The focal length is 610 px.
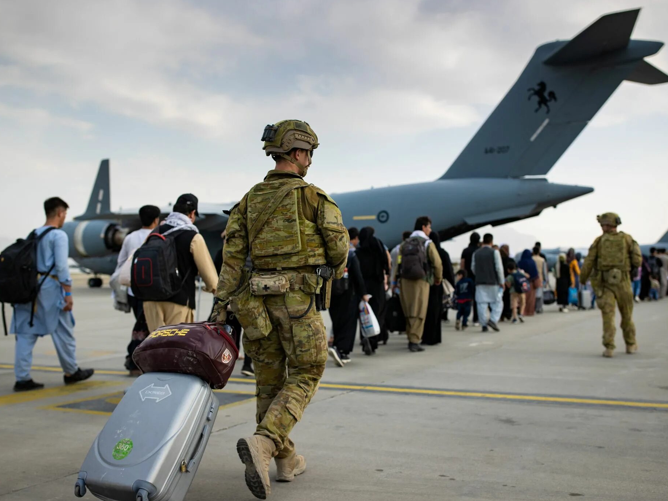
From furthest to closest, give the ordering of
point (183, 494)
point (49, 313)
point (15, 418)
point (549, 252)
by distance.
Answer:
point (549, 252)
point (49, 313)
point (15, 418)
point (183, 494)

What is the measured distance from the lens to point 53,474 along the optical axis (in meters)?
3.35

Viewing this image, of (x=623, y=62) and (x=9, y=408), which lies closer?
(x=9, y=408)

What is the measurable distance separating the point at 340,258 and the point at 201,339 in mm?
821

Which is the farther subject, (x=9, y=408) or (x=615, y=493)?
(x=9, y=408)

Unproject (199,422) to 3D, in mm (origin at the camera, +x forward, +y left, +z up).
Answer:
(2762, 604, -777)

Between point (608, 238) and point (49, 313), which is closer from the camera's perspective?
point (49, 313)

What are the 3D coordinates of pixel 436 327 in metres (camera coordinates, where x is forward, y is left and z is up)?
(9.04, -1.51, -1.14)

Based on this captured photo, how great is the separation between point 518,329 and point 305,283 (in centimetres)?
894

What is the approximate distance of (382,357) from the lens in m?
7.92

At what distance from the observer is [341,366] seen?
7.12 meters

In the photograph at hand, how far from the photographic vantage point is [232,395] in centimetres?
545

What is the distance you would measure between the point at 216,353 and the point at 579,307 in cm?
1507

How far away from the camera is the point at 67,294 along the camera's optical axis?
18.9 ft

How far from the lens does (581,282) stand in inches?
318

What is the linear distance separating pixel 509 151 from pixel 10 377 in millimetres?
13127

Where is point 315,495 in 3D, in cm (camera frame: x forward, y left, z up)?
(302, 9, -121)

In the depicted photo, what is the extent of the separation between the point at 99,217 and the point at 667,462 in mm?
21000

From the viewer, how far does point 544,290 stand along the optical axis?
15854mm

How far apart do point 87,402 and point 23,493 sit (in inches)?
88.6

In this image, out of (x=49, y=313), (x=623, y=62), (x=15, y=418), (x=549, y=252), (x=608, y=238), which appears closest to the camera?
(x=15, y=418)

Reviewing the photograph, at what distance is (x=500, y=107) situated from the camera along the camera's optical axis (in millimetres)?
15914

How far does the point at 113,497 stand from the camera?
2508mm
